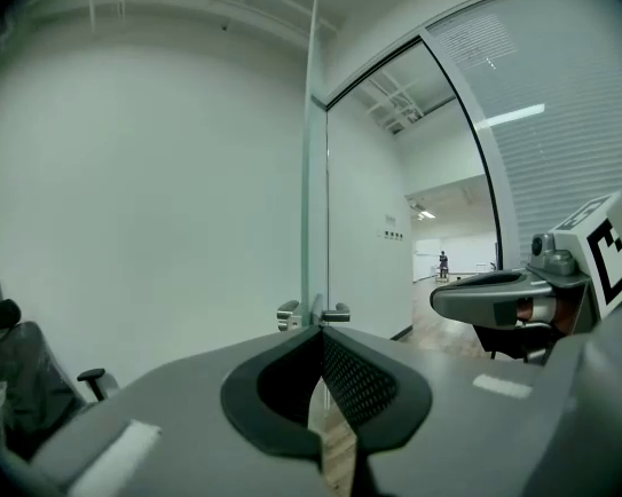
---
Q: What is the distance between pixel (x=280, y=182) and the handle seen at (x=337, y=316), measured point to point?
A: Somewhere around 1026mm.
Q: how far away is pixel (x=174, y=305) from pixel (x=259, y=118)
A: Close to 1309mm.
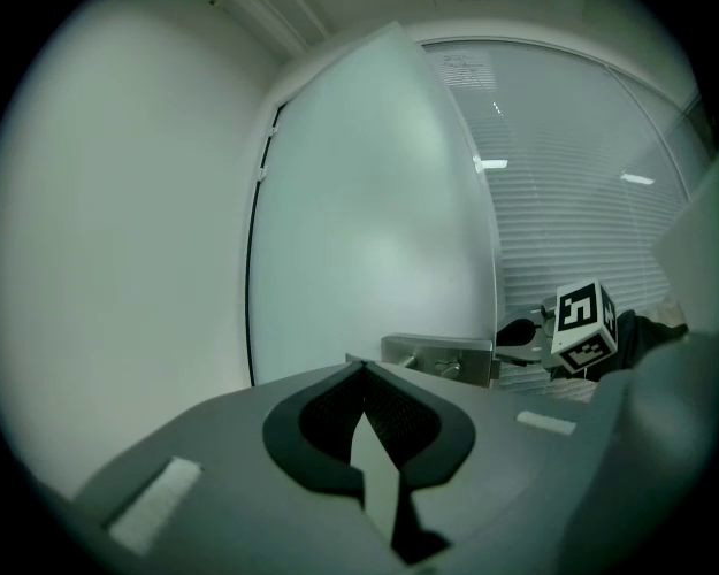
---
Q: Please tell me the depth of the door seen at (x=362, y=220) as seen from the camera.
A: Estimated at 474mm.
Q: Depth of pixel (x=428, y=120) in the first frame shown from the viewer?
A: Pixel (x=428, y=120) in the first frame shown sits about 1915mm away.
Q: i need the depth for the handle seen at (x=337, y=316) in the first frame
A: About 278mm from the camera.
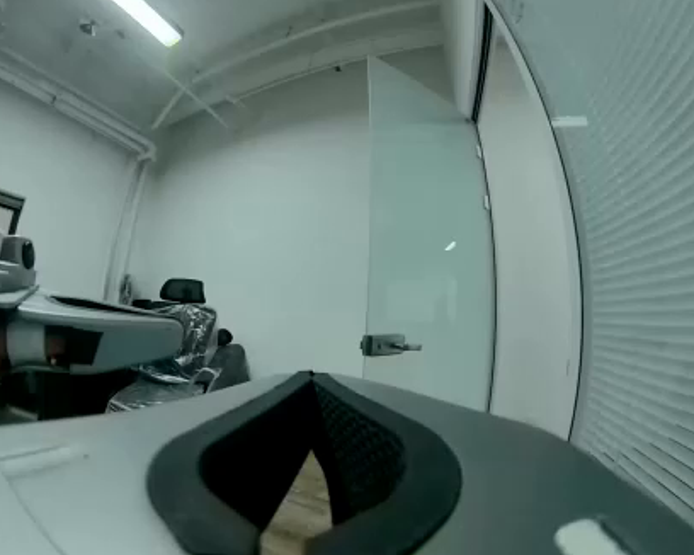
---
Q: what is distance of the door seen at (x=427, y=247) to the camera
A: 1028mm or so.
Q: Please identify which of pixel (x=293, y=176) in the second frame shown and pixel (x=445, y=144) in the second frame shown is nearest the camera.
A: Pixel (x=445, y=144) in the second frame shown.
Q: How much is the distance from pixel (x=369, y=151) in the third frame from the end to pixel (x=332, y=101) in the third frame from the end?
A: Best guess: 1008mm.
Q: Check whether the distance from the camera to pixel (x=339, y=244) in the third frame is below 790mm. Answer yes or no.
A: no
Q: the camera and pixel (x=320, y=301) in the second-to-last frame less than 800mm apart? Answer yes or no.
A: yes
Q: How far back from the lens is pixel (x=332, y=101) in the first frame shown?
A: Roughly 1053mm.
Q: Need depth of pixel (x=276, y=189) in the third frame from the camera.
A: Close to 2013mm.
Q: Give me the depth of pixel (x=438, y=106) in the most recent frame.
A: Somewhere near 1206mm.
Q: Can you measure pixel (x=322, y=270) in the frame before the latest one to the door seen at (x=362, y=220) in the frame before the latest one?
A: Straight line: 197mm.
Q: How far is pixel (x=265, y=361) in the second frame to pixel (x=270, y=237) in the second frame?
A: That's roughly 529mm.
